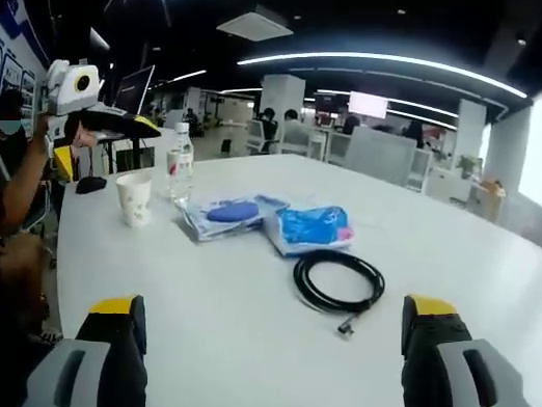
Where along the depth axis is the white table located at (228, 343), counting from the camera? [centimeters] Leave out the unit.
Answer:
19.1
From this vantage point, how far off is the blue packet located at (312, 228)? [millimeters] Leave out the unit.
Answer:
358
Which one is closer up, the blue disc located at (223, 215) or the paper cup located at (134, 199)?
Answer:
paper cup
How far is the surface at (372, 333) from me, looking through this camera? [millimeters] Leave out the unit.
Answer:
210
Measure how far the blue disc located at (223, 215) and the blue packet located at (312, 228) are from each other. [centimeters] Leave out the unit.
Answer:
17.0
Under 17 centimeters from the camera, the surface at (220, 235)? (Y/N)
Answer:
N
